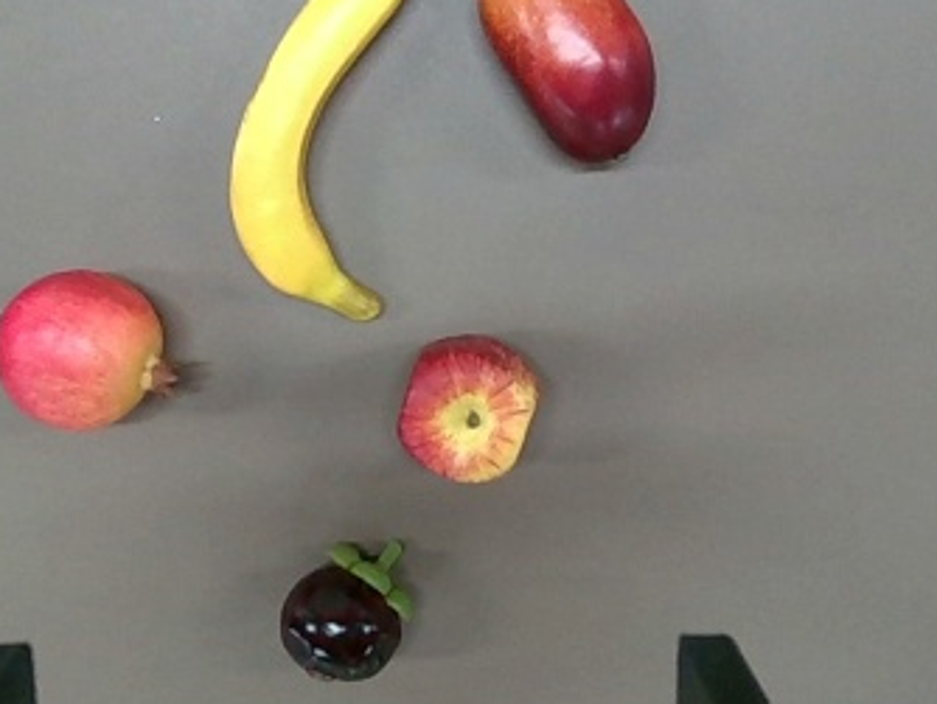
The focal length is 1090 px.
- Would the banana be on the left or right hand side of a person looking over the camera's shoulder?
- Left.
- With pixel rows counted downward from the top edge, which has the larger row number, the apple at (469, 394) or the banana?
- The apple.
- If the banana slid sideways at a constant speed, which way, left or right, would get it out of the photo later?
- Right.
